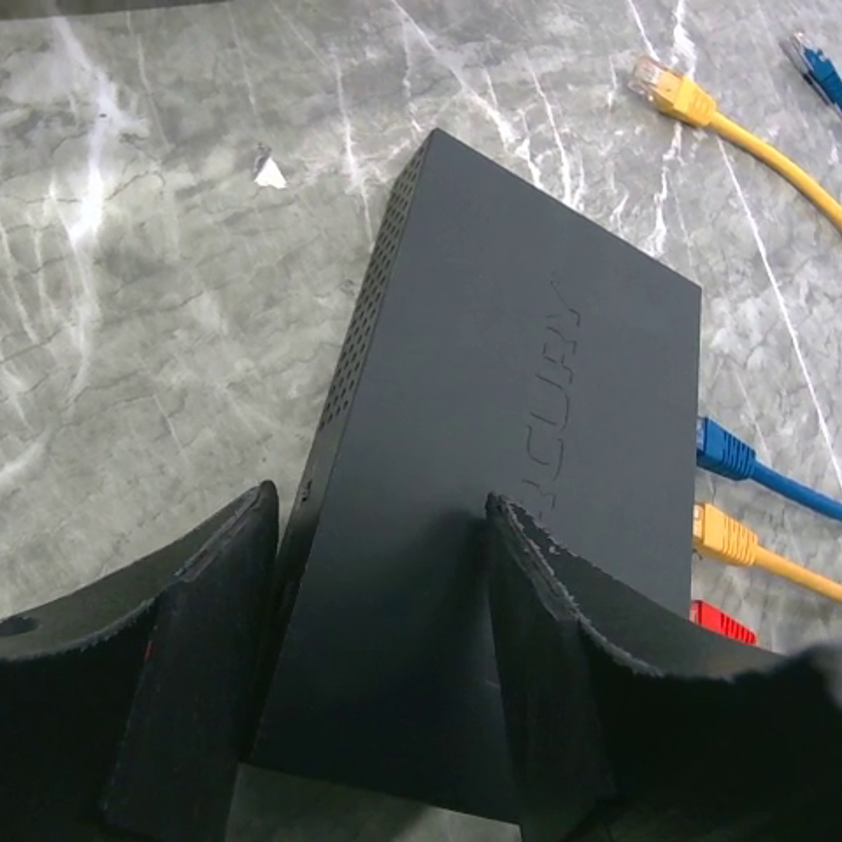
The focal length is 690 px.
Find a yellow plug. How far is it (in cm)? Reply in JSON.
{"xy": [677, 95], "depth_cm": 27.6}
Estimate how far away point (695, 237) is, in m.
0.267
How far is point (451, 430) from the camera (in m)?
0.153
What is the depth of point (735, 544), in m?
0.200
